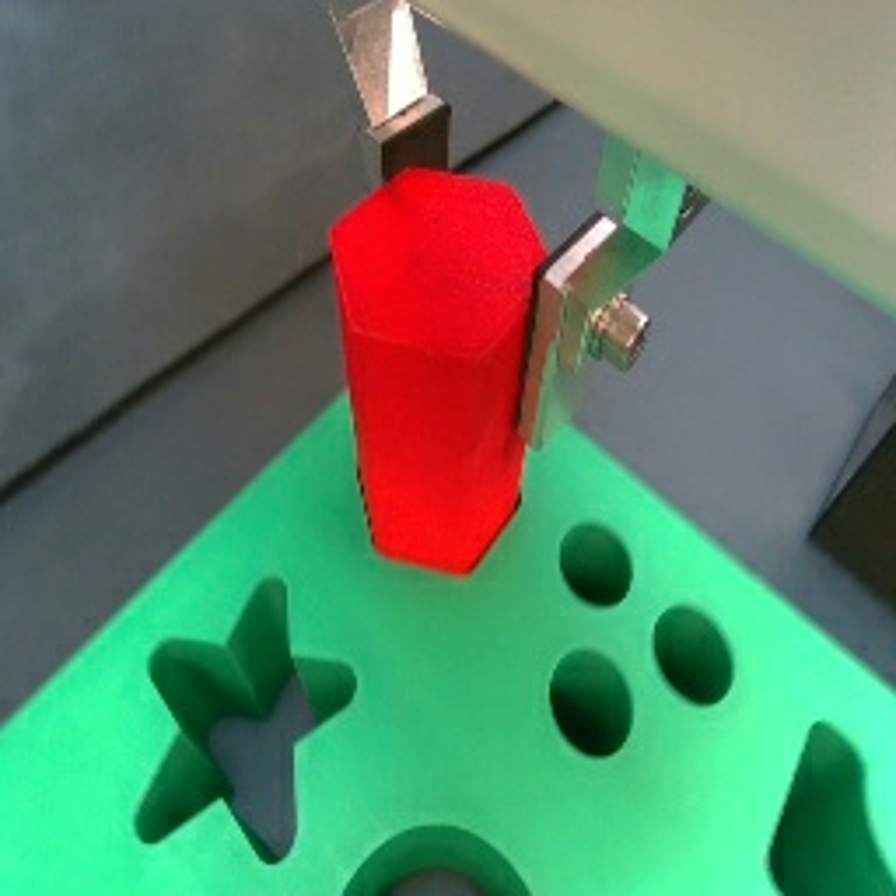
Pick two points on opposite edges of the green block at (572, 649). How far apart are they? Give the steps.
Actual size ~ 20.6 cm
Edge pixels: (85, 649), (838, 649)
Apparent size = 838 - 85 = 753 px
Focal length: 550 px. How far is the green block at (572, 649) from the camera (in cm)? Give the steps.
Distance from the camera = focal length * actual size / apparent size = 550 * 20.6 / 753 = 15.0 cm
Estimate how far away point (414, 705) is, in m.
0.141
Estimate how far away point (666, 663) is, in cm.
16.8
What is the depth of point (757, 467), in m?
0.243
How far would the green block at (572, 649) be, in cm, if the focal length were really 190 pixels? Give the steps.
Distance from the camera = focal length * actual size / apparent size = 190 * 20.6 / 753 = 5.2 cm
